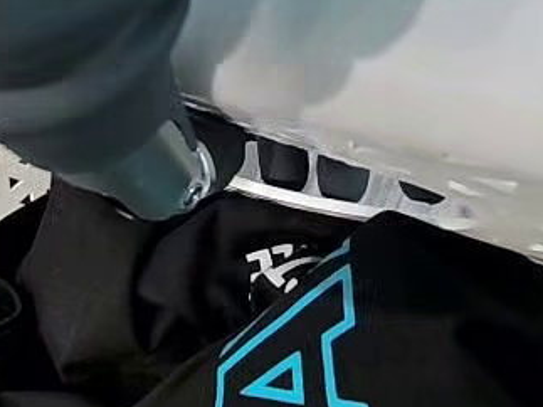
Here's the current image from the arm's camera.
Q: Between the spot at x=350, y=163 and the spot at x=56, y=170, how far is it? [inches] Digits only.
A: 2.2
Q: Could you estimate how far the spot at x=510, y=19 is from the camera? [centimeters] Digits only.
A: 7.2
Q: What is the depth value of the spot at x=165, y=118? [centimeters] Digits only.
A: 8.8
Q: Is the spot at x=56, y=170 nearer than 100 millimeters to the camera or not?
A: yep
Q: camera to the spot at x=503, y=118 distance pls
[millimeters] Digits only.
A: 72
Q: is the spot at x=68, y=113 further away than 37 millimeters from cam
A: yep
